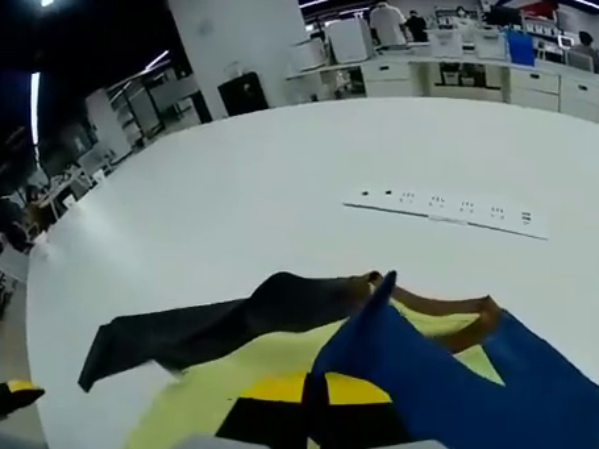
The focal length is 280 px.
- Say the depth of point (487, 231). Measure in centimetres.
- ~27.7 centimetres.
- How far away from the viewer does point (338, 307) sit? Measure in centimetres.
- ~25.2 centimetres.
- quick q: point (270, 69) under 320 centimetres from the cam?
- Yep.
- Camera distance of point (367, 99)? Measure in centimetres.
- ~87.7 centimetres.
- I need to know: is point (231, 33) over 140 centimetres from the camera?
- Yep.
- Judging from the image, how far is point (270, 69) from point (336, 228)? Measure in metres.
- ~2.595 metres.
